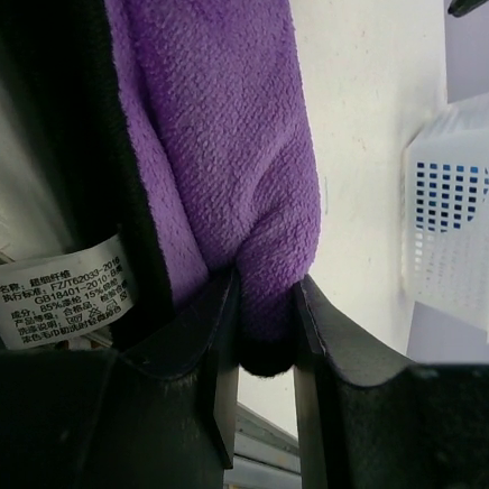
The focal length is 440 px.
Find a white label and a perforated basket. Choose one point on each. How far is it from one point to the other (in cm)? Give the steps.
White label: pixel (53, 298), depth ~ 9.4 cm
Perforated basket: pixel (457, 158), depth ~ 44.5 cm
Difference in the image plane ~ 25.0 cm
Depth difference = 44.5 - 9.4 = 35.1 cm
Distance = sqrt(difference in the image plane**2 + depth difference**2) = sqrt(25.0**2 + 35.1**2) = 43.1 cm
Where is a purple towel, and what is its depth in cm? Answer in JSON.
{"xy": [212, 97], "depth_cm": 10.7}
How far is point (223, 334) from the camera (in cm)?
10.0
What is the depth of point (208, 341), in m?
0.09
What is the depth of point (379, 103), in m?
0.38
